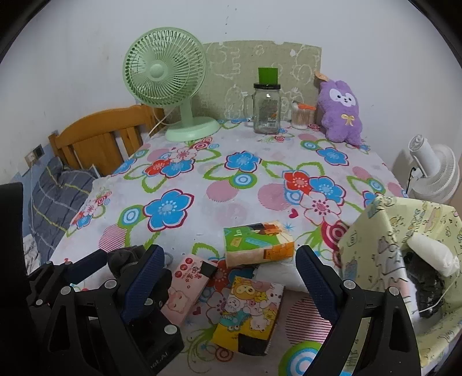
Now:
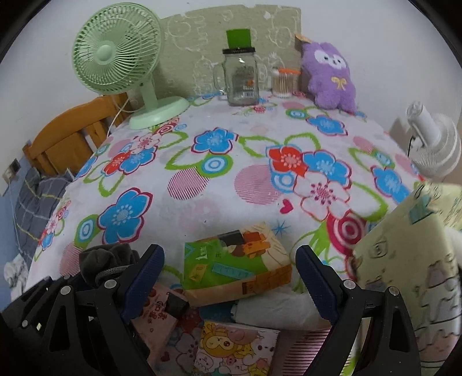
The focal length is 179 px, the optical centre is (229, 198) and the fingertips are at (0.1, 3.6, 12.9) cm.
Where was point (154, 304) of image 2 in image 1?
[190, 269]
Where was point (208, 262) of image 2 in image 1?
[242, 236]
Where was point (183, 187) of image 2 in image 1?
[218, 193]
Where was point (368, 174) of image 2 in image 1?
[359, 196]
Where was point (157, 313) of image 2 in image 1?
[193, 274]
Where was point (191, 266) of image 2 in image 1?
[231, 238]
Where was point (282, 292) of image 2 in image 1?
[287, 262]
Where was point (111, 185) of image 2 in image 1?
[154, 184]
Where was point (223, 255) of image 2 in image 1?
[252, 233]
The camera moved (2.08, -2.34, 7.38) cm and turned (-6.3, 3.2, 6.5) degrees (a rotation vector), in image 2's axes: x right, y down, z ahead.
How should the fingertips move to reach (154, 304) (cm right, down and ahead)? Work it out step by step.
In image 1: (190, 269)
Lens distortion: too large to triangulate
Estimated depth ≈ 11.5 cm
Right of the camera ≈ -6.1 cm
Down from the camera ≈ 8.5 cm
From the fingertips = (right, down, depth) − fingertips = (-6.1, 8.5, 11.5) − (0.1, 3.6, 12.9) = (-6.2, 4.9, -1.4) cm
Between the fingers? no
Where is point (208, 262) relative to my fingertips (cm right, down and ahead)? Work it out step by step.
In image 1: (242, 236)
Lens distortion: too large to triangulate
Estimated depth ≈ 11.0 cm
Right of the camera ≈ -1.4 cm
Down from the camera ≈ 4.2 cm
From the fingertips = (right, down, depth) − fingertips = (-1.4, 4.2, 11.0) − (0.1, 3.6, 12.9) = (-1.5, 0.6, -1.9) cm
Between the fingers? yes
